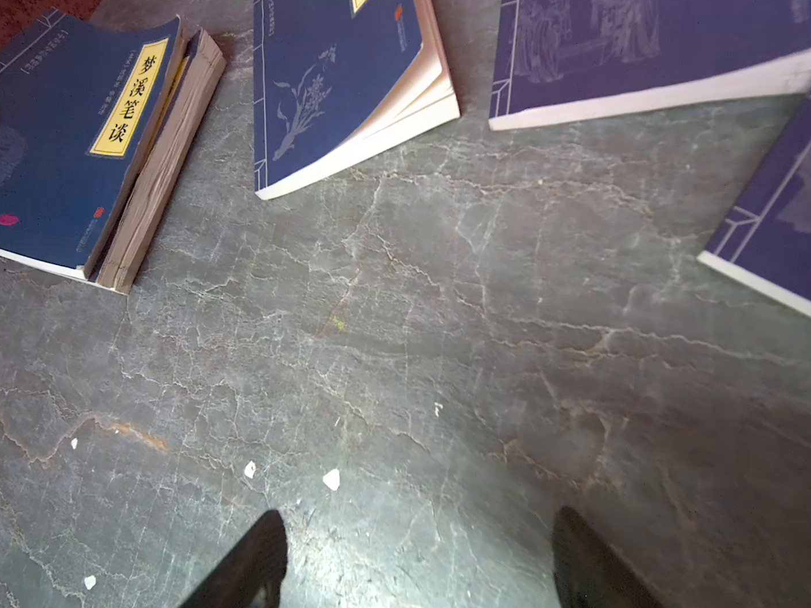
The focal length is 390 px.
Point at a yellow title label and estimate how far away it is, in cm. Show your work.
Pixel: (115, 136)
Endpoints: (105, 156), (164, 38)
Size in the image = √((164 − 105)² + (156 − 38)²) = 132 px
Physical size ≈ 9.3 cm
Depth = focal length × physical size / size in the image = 390 × 9.3 / 132 = 27.5 cm
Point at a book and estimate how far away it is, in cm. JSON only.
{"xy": [351, 70], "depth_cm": 22.0}
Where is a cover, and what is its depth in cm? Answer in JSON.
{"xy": [16, 186], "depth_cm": 26.2}
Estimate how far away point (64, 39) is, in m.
0.31
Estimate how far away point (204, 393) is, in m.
0.22
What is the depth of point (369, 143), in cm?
21.7
